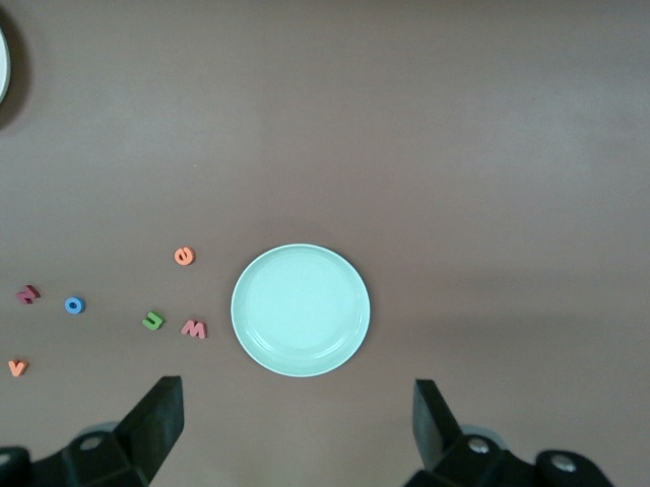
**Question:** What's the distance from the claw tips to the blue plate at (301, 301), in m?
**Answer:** 0.42 metres

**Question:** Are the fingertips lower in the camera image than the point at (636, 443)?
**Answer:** no

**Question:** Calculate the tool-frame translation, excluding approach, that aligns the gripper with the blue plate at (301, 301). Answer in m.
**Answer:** left: 0.02 metres; down: 0.07 metres

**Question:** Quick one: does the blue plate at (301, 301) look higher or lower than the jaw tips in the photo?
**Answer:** higher

